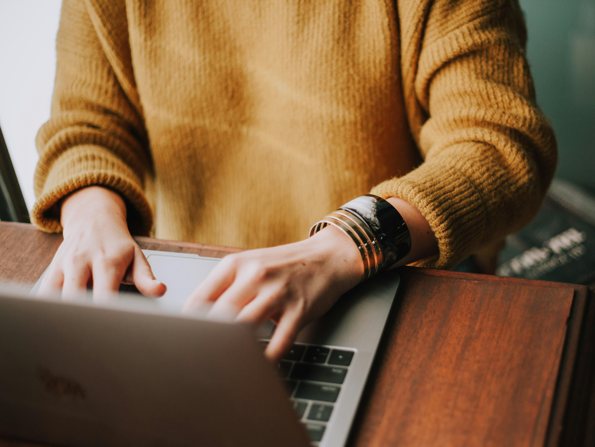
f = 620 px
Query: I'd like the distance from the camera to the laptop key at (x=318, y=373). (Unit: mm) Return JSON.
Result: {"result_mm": 455}
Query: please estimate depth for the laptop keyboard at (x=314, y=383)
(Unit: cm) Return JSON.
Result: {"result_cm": 44.9}
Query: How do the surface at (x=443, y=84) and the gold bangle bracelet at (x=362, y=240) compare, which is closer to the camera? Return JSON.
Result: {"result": "gold bangle bracelet at (x=362, y=240)"}
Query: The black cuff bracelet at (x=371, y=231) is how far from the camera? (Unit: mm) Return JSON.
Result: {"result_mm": 527}
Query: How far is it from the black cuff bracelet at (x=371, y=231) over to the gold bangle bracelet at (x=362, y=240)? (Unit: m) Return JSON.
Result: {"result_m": 0.013}
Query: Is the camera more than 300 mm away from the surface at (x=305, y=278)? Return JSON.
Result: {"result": true}
